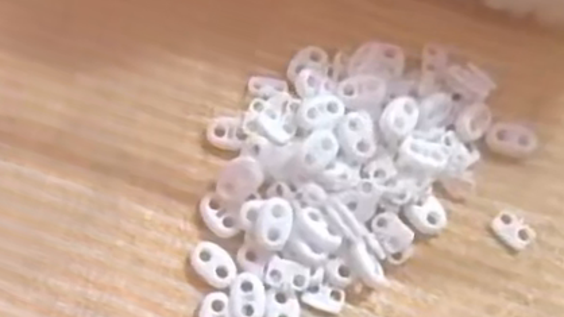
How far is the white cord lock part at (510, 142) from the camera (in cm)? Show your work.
Edges: (483, 140), (538, 140)
Actual size ≈ 2.6 cm
Apparent size = 538 - 483 = 55 px
Focal length ≈ 810 px
Depth = focal length * actual size / apparent size = 810 * 2.6 / 55 = 38.3 cm
